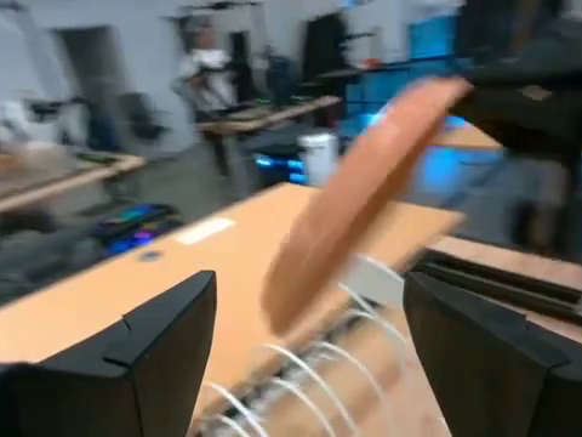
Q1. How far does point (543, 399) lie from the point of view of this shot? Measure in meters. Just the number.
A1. 0.059

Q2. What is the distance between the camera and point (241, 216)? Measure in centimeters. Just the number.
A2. 134.9

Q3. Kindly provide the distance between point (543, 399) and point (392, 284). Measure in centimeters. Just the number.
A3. 38.0

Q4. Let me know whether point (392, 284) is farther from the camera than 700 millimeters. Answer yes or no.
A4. No.

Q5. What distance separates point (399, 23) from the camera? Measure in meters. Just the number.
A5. 4.841

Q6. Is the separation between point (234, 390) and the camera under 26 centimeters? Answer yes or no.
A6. No.

